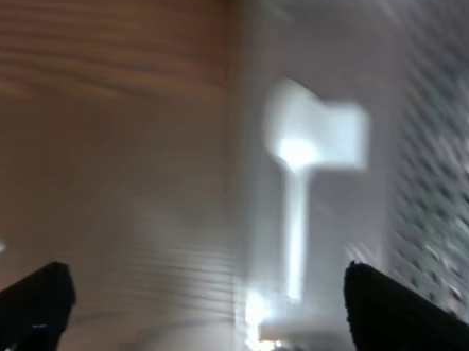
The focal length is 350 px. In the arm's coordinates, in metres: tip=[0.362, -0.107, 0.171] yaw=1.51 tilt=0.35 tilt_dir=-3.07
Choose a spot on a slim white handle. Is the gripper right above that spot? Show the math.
Slim white handle: pixel (294, 235)
Where the gripper would land: (213, 178)
Offset right in the image ~ 0.065 m
Offset up in the image ~ -0.045 m
Image right, in the arm's axes = (cos(yaw), sin(yaw)) = (cos(1.51), sin(1.51)) = (0.061, 0.998)
Image up, in the arm's axes = (-sin(yaw), cos(yaw)) = (-0.998, 0.061)
Move = offset right * image right + offset up * image up = 0.065 * (0.061, 0.998) + (-0.045) * (-0.998, 0.061) = (0.049, 0.062) m
Goal = tip + move = (0.362, -0.107) + (0.049, 0.062) = (0.411, -0.045) m
Length of the move = sqrt(0.049**2 + 0.062**2) = 0.079 m
Lined up (within 0.02 m)? 0.079 >= 0.02, so no
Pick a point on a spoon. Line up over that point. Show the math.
Spoon: pixel (315, 132)
Where the gripper would land: (213, 178)
Offset right in the image ~ 0.078 m
Offset up in the image ~ 0.038 m
Image right, in the arm's axes = (cos(yaw), sin(yaw)) = (cos(1.51), sin(1.51)) = (0.061, 0.998)
Image up, in the arm's axes = (-sin(yaw), cos(yaw)) = (-0.998, 0.061)
Move = offset right * image right + offset up * image up = 0.078 * (0.061, 0.998) + 0.038 * (-0.998, 0.061) = (-0.033, 0.080) m
Goal = tip + move = (0.362, -0.107) + (-0.033, 0.080) = (0.329, -0.027) m
Length of the move = sqrt((-0.033)**2 + 0.080**2) = 0.087 m
Lined up before the move (within 0.02 m)? 0.087 >= 0.02, so no
